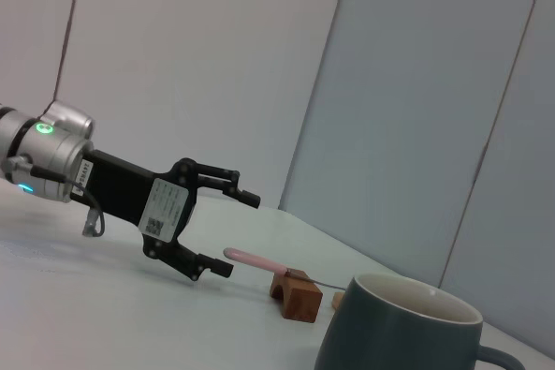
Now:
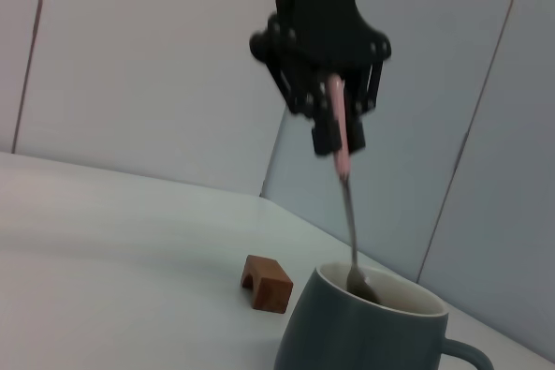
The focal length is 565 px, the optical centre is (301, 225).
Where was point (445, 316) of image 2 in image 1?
[481, 323]
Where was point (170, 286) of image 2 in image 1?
[205, 296]
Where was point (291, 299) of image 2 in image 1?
[321, 308]
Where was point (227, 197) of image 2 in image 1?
[248, 209]
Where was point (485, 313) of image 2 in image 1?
[506, 323]
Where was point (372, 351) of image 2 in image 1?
[412, 357]
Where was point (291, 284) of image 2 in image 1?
[320, 294]
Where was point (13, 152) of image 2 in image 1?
hidden
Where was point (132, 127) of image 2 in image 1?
[156, 143]
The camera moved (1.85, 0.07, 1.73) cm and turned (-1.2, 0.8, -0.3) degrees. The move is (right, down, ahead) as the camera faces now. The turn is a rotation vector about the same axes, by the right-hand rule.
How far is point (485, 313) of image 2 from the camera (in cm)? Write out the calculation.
Match in image 1: (506, 323)
Lens distortion: small
Corrected for the turn = (506, 323) rotated by (1.2, -0.8, 0.3) degrees = (496, 311)
Shift in x = 496 - 485 = 11 px
Pixels from centre = 496 - 301 = 195 px
Depth = (focal length * move right - pixels from centre * move ahead) / shift = (565 * 1.85 - 195 * 1.73) / 11 = (1045.25 - 337.35) / 11 = 707.9 / 11 = 64.4 cm
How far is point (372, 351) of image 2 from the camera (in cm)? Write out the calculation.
Match in image 1: (412, 357)
Lens distortion: small
Corrected for the turn = (412, 357) rotated by (1.2, -0.8, 0.3) degrees = (403, 345)
Shift in x = 403 - 372 = 31 px
Pixels from centre = 403 - 301 = 102 px
Depth = (focal length * move right - pixels from centre * move ahead) / shift = (565 * 1.85 - 102 * 1.73) / 31 = (1045.25 - 176.46) / 31 = 868.79 / 31 = 28.0 cm
